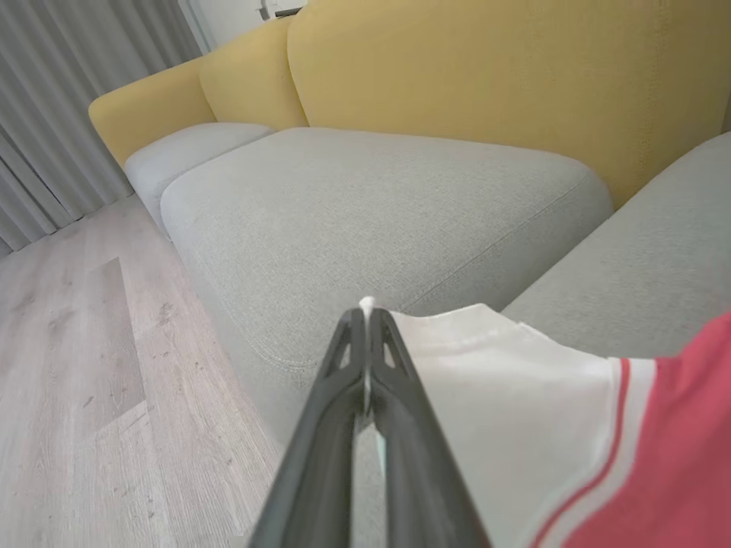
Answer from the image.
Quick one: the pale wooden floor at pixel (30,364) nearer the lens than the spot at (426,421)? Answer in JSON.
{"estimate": false}
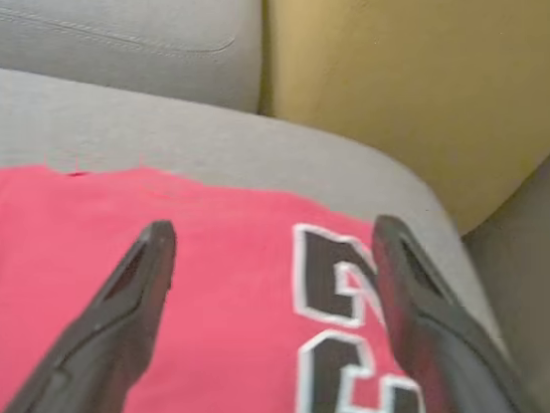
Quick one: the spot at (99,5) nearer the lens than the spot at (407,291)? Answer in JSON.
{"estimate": false}
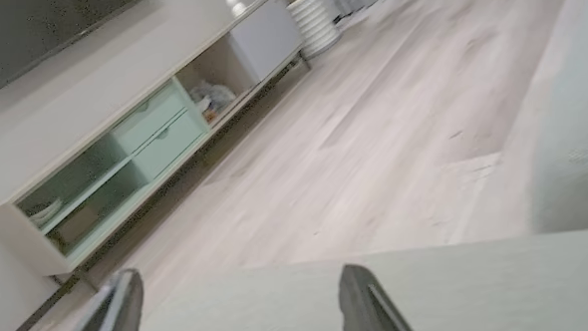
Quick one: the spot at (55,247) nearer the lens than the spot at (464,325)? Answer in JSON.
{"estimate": false}
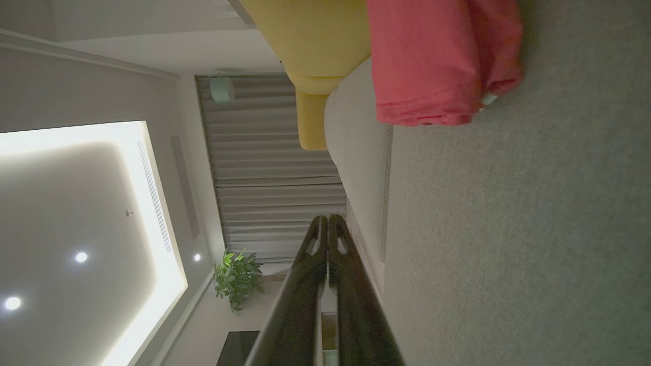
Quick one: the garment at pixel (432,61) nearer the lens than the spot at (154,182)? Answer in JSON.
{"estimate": true}
